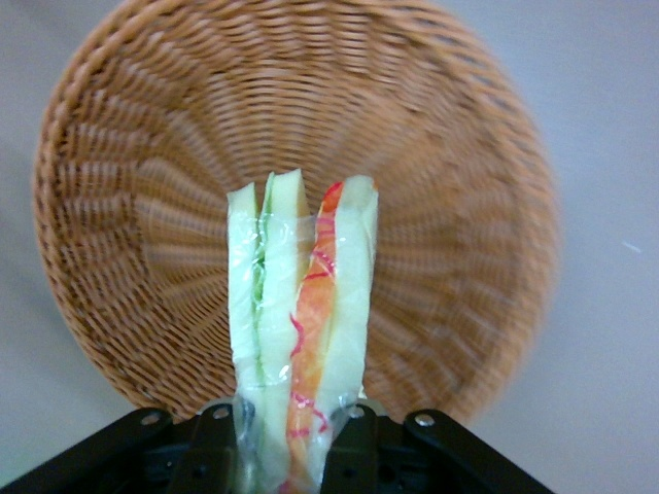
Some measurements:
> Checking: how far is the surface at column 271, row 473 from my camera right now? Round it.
About 12 cm from the camera.
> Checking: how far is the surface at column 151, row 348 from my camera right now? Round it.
About 28 cm from the camera.
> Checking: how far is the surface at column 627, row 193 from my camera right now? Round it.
About 23 cm from the camera.
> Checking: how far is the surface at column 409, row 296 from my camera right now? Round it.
About 26 cm from the camera.
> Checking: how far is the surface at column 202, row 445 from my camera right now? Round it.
About 10 cm from the camera.
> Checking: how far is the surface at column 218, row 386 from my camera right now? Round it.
About 29 cm from the camera.
